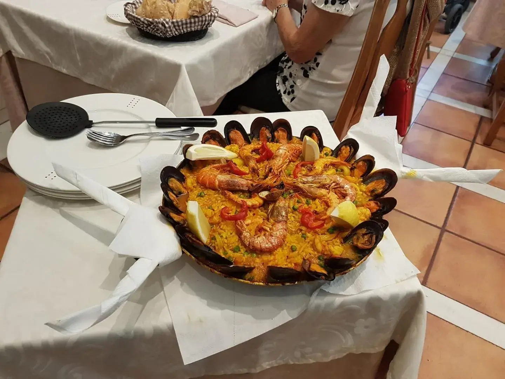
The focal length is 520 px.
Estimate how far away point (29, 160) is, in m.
0.888
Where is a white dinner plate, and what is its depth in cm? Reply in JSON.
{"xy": [89, 152], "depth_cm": 92.4}
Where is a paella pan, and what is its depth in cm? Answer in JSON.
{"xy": [276, 204], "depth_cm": 80.2}
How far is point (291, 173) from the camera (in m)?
0.877
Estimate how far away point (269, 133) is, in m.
0.952
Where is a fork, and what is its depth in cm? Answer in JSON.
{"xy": [120, 138], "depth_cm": 94.3}
